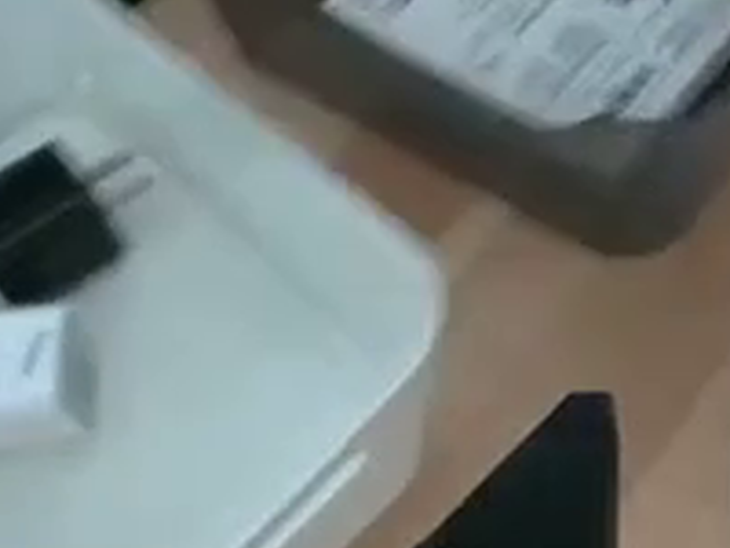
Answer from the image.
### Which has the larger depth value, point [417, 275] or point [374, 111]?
point [374, 111]

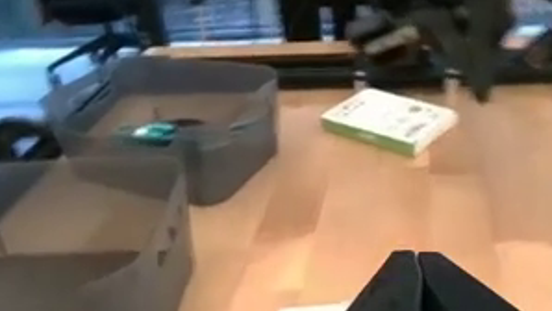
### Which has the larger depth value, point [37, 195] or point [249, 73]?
point [249, 73]

